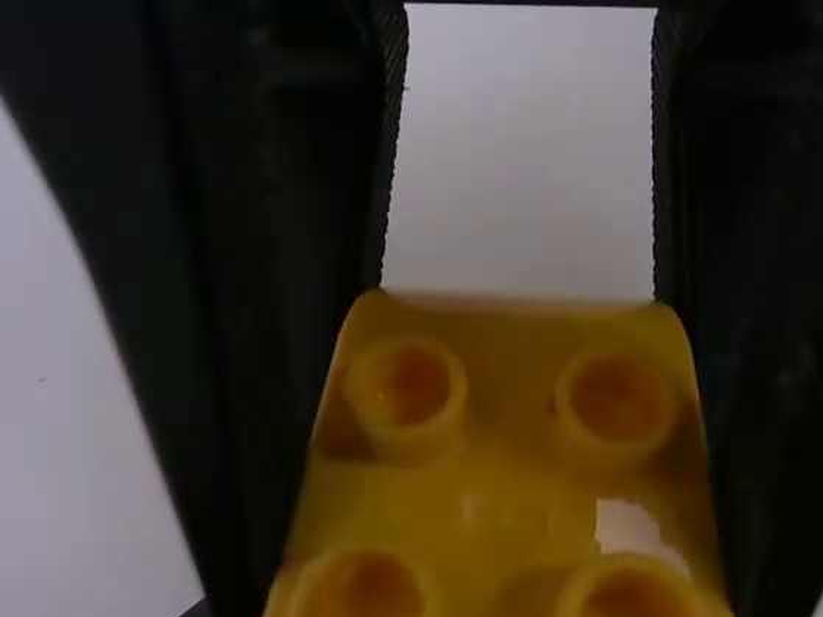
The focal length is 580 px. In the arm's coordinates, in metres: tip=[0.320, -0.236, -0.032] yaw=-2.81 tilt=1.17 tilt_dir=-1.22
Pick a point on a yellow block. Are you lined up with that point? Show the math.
Yellow block: at (498, 494)
Going straight down, the gripper lands at: (486, 567)
Offset right in the picture: about 0.003 m
Offset up in the picture: about -0.009 m (as if seen from straight overhead; perspective puts the point's pixel above the landing spot)
Picture right, in the arm's axes = (cos(yaw), sin(yaw)) = (cos(-2.81), sin(-2.81)) = (-0.946, -0.326)
Picture up, in the arm's axes = (-sin(yaw), cos(yaw)) = (0.326, -0.946)
Move = offset right * picture right + offset up * picture up = 0.003 * (-0.946, -0.326) + (-0.009) * (0.326, -0.946) = (-0.006, 0.008) m
Goal = tip + move = (0.320, -0.236) + (-0.006, 0.008) = (0.314, -0.228) m
Distance to move = sqrt((-0.006)^2 + 0.008^2) = 0.010 m
Lined up (within 0.02 m)? 0.010 < 0.02, so yes
